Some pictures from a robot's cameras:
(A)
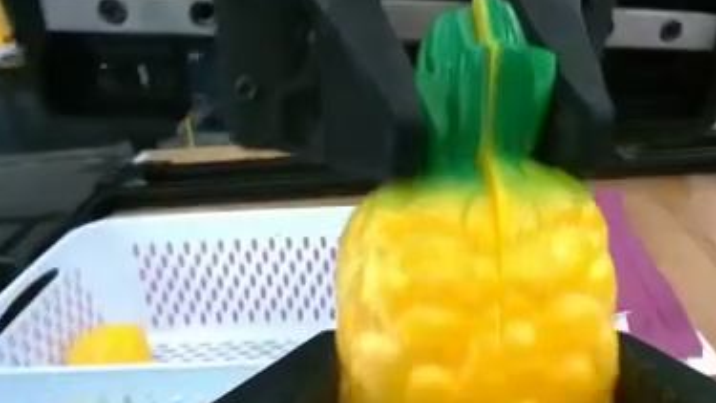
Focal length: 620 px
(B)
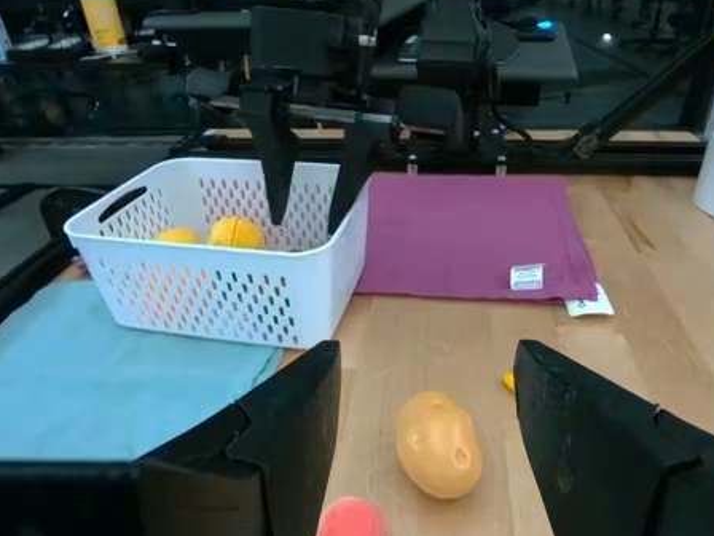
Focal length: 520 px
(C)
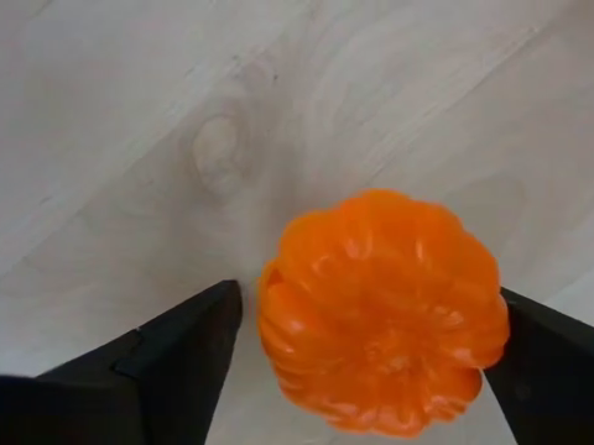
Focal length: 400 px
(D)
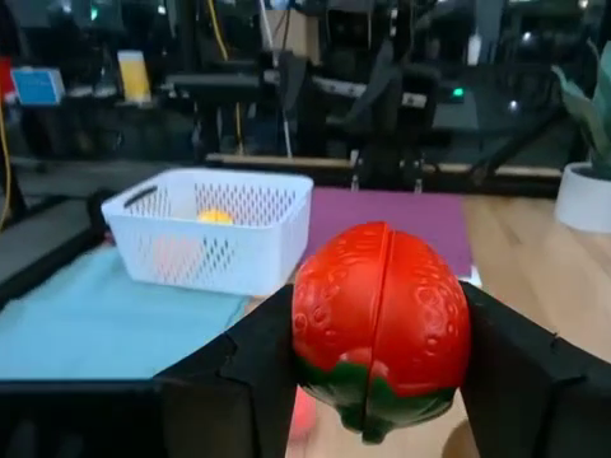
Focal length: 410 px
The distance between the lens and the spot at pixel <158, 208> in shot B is 0.45 meters.
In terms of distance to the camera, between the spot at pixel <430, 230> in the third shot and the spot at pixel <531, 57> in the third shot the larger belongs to the spot at pixel <531, 57> in the third shot.
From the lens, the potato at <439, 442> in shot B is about 0.25 meters away.
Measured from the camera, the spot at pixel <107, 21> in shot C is 0.10 meters away.
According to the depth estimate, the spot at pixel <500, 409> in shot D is 0.07 meters from the camera.
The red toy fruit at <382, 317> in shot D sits 0.08 meters from the camera.
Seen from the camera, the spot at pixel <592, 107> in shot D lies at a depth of 0.48 meters.
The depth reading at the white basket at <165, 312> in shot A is 0.42 meters.
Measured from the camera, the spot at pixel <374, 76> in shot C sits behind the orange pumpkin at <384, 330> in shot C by 0.02 meters.
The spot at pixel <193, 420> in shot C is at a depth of 0.08 meters.
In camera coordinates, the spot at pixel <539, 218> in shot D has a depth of 0.58 meters.
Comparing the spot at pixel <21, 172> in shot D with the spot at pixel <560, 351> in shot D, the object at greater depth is the spot at pixel <21, 172> in shot D.
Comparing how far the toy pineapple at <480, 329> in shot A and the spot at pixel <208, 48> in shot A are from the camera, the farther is the spot at pixel <208, 48> in shot A.
